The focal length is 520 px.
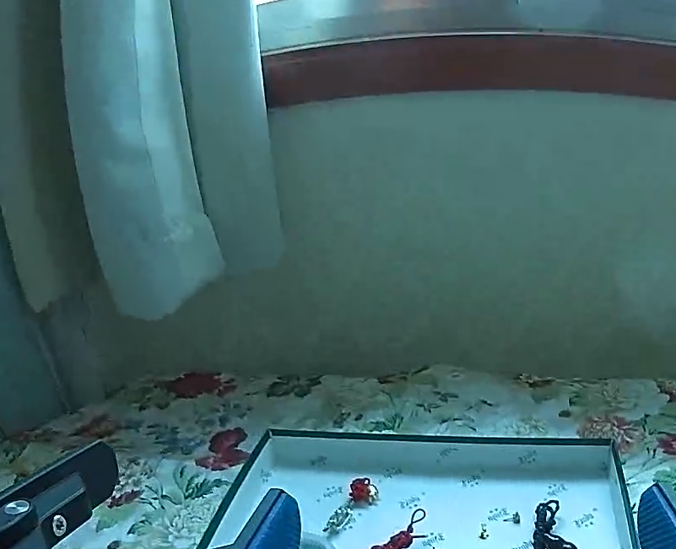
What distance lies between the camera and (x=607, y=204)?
1.859 ft

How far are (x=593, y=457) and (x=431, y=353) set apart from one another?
0.316 metres

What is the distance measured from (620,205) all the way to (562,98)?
151 millimetres

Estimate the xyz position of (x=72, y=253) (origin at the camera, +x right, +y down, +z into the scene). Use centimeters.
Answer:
(-39.8, -4.6, 69.8)

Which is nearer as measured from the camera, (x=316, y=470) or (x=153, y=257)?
(x=316, y=470)

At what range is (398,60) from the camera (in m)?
0.579

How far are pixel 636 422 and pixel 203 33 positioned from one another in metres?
0.644

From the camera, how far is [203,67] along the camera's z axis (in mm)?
536

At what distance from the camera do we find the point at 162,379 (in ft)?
2.466

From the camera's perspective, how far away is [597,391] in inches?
21.30

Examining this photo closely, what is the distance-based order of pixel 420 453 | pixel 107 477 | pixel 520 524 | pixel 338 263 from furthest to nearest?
pixel 338 263 > pixel 420 453 > pixel 520 524 > pixel 107 477

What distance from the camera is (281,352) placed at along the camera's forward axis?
2.446 feet

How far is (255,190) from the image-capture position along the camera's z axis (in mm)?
603

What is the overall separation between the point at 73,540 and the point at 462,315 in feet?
1.771

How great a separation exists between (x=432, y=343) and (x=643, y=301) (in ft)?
0.952

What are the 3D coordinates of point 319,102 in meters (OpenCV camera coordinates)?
(-0.031, -0.215, 0.627)

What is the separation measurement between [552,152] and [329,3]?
41.3 cm

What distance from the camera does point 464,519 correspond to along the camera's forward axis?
0.380m

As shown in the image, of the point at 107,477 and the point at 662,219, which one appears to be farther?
the point at 662,219

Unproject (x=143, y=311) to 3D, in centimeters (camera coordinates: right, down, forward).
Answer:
(-21.5, 3.3, 54.1)

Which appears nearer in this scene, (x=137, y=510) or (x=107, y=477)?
(x=107, y=477)

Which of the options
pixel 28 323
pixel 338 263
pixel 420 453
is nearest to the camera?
pixel 420 453

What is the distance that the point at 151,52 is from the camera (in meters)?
0.493
